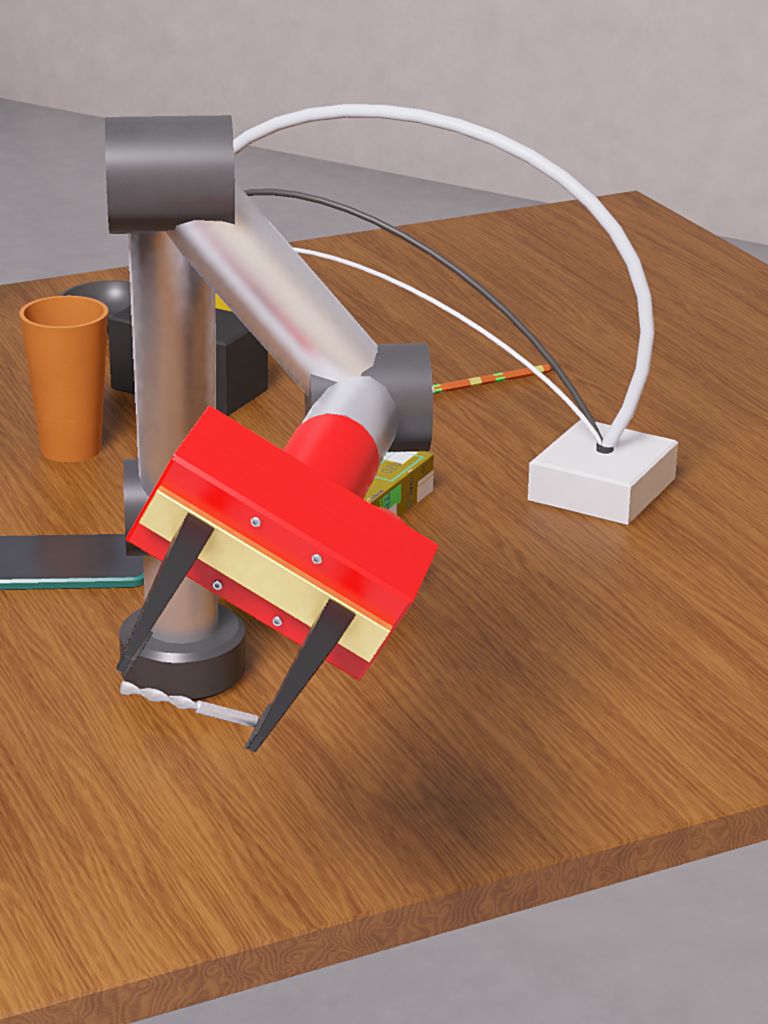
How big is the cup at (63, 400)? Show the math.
Real size ~ 12.7 cm
Edges: (63, 296), (63, 461)
Size in pixels = 461 - 296 = 165 px
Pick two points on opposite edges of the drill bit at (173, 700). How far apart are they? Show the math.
Real size ~ 6.4 cm
Edges: (121, 687), (257, 722)
Size in pixels = sqrt((257 - 121)**2 + (722 - 687)**2) = 140 px
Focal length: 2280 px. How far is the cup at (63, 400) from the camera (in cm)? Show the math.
Depth = focal length * real size / size in pixels = 2280 * 12.7 / 165 = 175.5 cm
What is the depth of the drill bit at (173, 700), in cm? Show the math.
Depth = focal length * real size / size in pixels = 2280 * 6.4 / 140 = 104.2 cm
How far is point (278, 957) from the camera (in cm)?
123.4
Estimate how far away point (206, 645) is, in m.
1.439
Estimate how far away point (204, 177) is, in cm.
118.6
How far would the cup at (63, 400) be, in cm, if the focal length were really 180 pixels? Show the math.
Depth = focal length * real size / size in pixels = 180 * 12.7 / 165 = 13.9 cm
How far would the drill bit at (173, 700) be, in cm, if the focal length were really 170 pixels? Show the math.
Depth = focal length * real size / size in pixels = 170 * 6.4 / 140 = 7.8 cm
